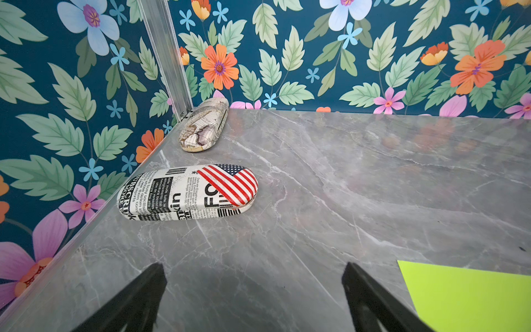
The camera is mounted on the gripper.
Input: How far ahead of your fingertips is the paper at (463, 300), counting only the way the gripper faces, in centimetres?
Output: 3.2
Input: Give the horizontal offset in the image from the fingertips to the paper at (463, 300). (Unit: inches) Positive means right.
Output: 7.0
